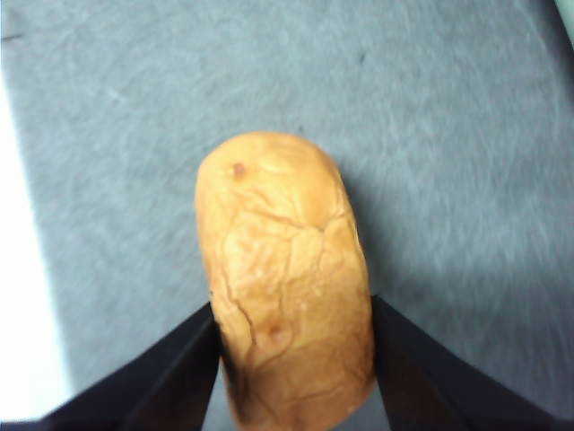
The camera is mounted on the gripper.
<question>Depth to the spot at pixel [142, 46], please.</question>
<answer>16.4 cm</answer>
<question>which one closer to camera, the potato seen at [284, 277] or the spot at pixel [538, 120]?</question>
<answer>the potato seen at [284, 277]</answer>
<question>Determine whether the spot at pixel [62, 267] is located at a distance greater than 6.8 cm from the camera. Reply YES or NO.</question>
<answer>YES</answer>
